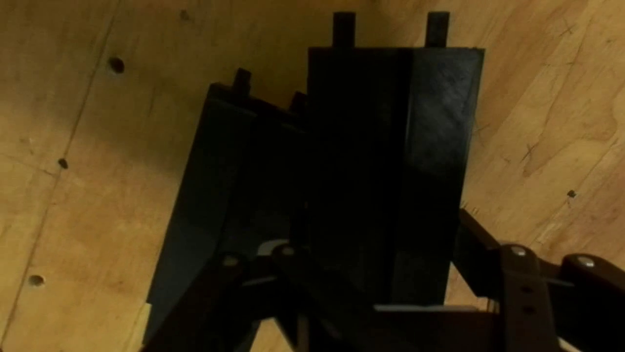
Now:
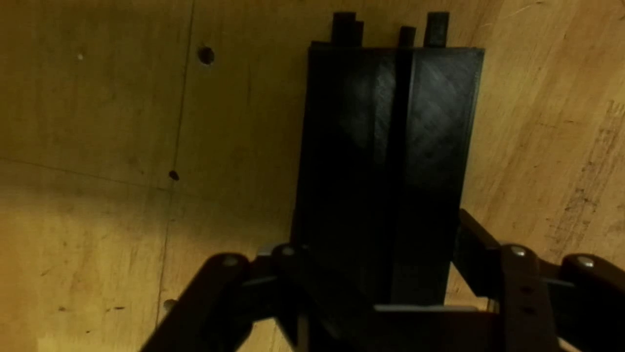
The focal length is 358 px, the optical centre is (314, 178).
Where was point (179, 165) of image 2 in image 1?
[70, 155]
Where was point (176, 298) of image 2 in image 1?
[43, 276]
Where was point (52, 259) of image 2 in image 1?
out of view
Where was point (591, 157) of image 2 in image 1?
hidden
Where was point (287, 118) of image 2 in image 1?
[182, 139]
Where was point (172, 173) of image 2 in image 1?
[61, 161]
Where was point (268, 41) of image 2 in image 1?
[177, 69]
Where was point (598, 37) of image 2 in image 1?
hidden
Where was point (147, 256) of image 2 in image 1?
[20, 231]
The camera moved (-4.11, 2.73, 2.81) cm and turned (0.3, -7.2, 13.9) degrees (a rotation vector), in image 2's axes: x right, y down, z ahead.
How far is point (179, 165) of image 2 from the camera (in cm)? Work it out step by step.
In image 1: (70, 155)
Lens distortion: small
Corrected for the turn = (70, 155) rotated by (-0.3, 7.2, -13.9) degrees = (132, 208)
Shift in x = 132 - 179 = -47 px
Pixels from centre = 132 - 314 = -182 px
Depth = (focal length * move right - pixels from centre * move ahead) / shift = (358 * (-4.11) - (-182) * 2.81) / (-47) = (-1471.38 - (-511.42)) / (-47) = -959.96 / (-47) = 20.4 cm
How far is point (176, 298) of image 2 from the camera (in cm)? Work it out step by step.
In image 1: (43, 276)
Lens distortion: small
Corrected for the turn = (43, 276) rotated by (-0.3, 7.2, -13.9) degrees = (135, 323)
Shift in x = 135 - 176 = -41 px
Pixels from centre = 135 - 314 = -179 px
Depth = (focal length * move right - pixels from centre * move ahead) / shift = (358 * (-4.11) - (-179) * 2.81) / (-41) = (-1471.38 - (-502.99)) / (-41) = -968.39 / (-41) = 23.6 cm
